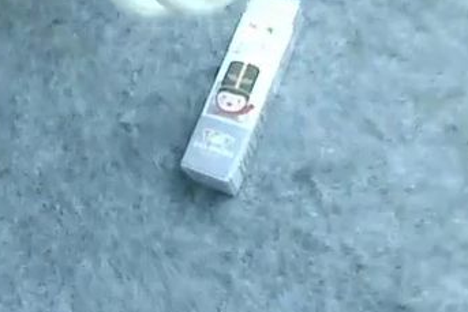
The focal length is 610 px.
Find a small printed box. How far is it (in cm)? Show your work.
Pixel: (257, 59)
Edges: (215, 80), (268, 99)
Apparent size = √((268 − 215)² + (99 − 80)²) = 56 px
Actual size ≈ 1.7 cm
Depth = focal length × actual size ÷ apparent size = 610 × 1.7 ÷ 56 = 18.5 cm
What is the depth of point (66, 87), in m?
0.211
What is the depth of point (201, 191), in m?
0.190
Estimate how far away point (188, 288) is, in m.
0.185
